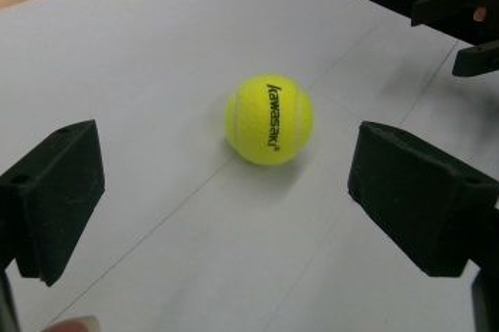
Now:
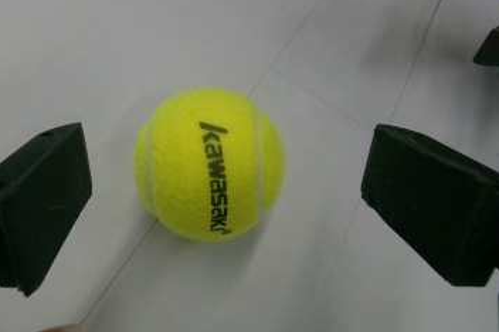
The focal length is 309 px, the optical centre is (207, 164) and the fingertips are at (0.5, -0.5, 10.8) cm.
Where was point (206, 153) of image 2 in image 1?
[270, 97]
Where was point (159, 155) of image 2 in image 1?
[244, 99]
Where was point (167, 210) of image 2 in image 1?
[245, 130]
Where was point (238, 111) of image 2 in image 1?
[288, 82]
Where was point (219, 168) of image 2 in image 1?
[276, 105]
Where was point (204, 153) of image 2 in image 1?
[269, 97]
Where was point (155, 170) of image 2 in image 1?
[240, 108]
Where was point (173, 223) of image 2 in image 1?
[246, 140]
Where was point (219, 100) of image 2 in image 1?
[277, 77]
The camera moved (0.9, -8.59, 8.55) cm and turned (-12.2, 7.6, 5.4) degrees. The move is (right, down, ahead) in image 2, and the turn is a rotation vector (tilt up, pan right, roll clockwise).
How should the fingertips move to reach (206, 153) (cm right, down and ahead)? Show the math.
Same point in image 1: (270, 97)
Lens distortion: small
With the camera's turn undone = (270, 97) rotated by (12.2, -7.6, -5.4) degrees = (221, 21)
Shift in y = 21 − 153 = -132 px
Pixels from centre = 21 − 164 = -143 px
Depth = (focal length × move down − pixels from centre × move ahead) ÷ shift = (309 × (-8.59) − (-143) × 8.55) ÷ (-132) = (-2654.31 − (-1222.65)) ÷ (-132) = -1431.66 ÷ (-132) = 10.8 cm
Right of the camera = (x − centre x) × depth ÷ focal length = (206 − 207) × 10.8 ÷ 309 = 0.0 cm
Down from the camera = (y − centre y) × depth ÷ focal length = (153 − 164) × 10.8 ÷ 309 = -0.4 cm
From the fingertips = (right, down, depth) − fingertips = (0.0, -0.4, 10.8) − (0.5, -0.5, 10.8) = (-0.5, 0.1, 0.0) cm
Between the fingers? yes
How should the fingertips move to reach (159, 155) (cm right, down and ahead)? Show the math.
Same point in image 1: (244, 99)
Lens distortion: small
With the camera's turn undone = (244, 99) rotated by (12.2, -7.6, -5.4) degrees = (194, 25)
Shift in y = 25 − 155 = -130 px
Pixels from centre = 25 − 164 = -139 px
Depth = (focal length × move down − pixels from centre × move ahead) ÷ shift = (309 × (-8.59) − (-139) × 8.55) ÷ (-130) = (-2654.31 − (-1188.45)) ÷ (-130) = -1465.86 ÷ (-130) = 11.3 cm
Right of the camera = (x − centre x) × depth ÷ focal length = (159 − 207) × 11.3 ÷ 309 = -1.8 cm
Down from the camera = (y − centre y) × depth ÷ focal length = (155 − 164) × 11.3 ÷ 309 = -0.3 cm
From the fingertips = (right, down, depth) − fingertips = (-1.8, -0.3, 11.3) − (0.5, -0.5, 10.8) = (-2.3, 0.2, 0.5) cm
Between the fingers? maybe
